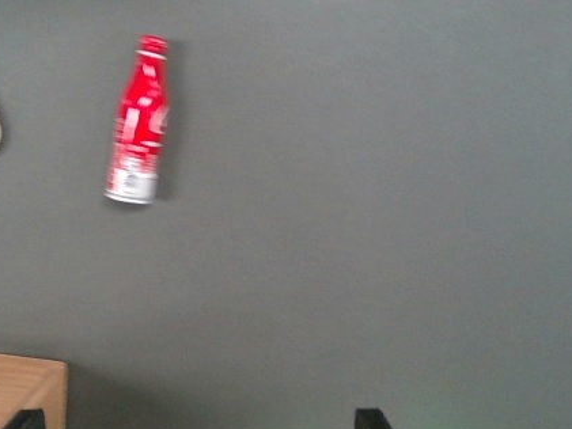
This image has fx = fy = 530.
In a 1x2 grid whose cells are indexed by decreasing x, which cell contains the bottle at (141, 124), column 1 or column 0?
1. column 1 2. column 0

1

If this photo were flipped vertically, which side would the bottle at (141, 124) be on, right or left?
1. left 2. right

1

